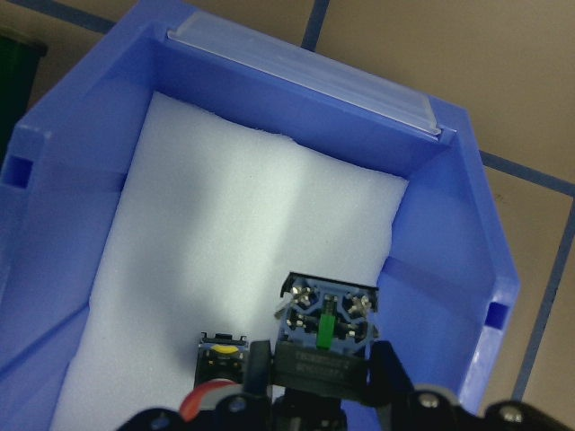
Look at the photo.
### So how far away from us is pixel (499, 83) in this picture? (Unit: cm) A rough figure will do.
approx. 31 cm

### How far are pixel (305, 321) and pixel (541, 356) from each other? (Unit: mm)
approx. 271 mm

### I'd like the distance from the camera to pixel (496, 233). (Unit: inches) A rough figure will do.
approx. 7 in

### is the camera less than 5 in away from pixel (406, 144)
no

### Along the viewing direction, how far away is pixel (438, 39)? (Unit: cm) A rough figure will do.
approx. 31 cm

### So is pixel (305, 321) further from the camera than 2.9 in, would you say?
yes

